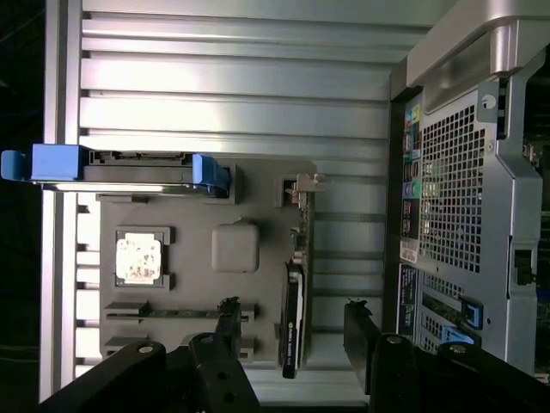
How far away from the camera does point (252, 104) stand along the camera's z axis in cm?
34.9

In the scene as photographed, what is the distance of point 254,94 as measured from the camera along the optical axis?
349 mm

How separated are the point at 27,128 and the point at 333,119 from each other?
1.290 metres

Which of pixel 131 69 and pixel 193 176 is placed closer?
pixel 193 176

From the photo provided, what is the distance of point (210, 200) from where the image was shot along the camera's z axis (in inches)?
12.18

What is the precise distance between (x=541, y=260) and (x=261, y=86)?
33.4cm

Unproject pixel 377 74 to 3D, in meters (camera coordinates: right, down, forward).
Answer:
(0.108, -0.141, 0.349)

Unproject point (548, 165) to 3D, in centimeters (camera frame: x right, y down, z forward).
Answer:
(27.5, -4.5, 33.5)

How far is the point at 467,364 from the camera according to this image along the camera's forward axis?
3.50 inches

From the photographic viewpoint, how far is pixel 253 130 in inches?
13.77

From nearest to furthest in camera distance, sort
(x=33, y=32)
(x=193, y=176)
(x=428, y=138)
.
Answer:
(x=193, y=176)
(x=428, y=138)
(x=33, y=32)

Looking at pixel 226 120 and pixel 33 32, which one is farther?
pixel 33 32

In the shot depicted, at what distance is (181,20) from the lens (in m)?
0.347

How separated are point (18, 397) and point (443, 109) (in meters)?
1.635

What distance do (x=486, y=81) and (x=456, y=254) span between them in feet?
0.382

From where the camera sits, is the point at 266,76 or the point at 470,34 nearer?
the point at 470,34

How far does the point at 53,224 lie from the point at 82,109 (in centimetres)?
12.2

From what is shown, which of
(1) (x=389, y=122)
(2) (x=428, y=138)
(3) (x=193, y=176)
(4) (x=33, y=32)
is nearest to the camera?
(3) (x=193, y=176)

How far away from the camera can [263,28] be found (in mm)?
348

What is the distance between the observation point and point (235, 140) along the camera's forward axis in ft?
1.149

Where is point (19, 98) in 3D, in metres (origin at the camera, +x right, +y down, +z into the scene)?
(-0.915, -0.402, 1.201)

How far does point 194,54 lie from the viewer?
0.347 metres

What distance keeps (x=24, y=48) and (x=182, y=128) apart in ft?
4.168
